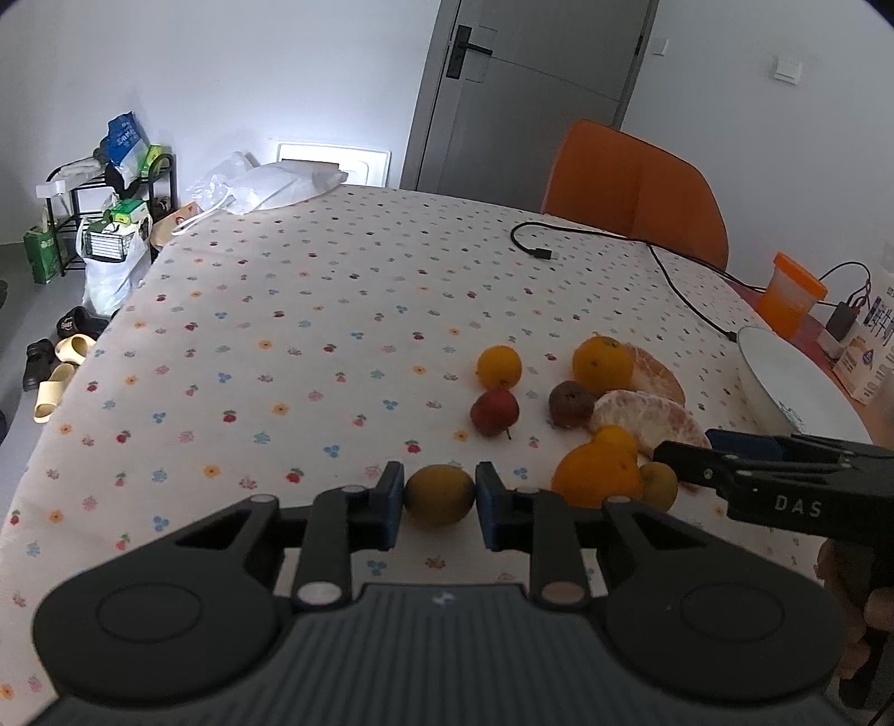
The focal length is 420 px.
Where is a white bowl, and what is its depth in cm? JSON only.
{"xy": [789, 396], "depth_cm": 31.2}
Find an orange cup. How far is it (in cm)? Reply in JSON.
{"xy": [793, 291], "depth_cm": 42.5}
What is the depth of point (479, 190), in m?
1.646
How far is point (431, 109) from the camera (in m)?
1.387
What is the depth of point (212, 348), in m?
0.208
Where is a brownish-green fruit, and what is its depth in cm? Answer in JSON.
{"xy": [439, 495], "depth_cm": 13.3}
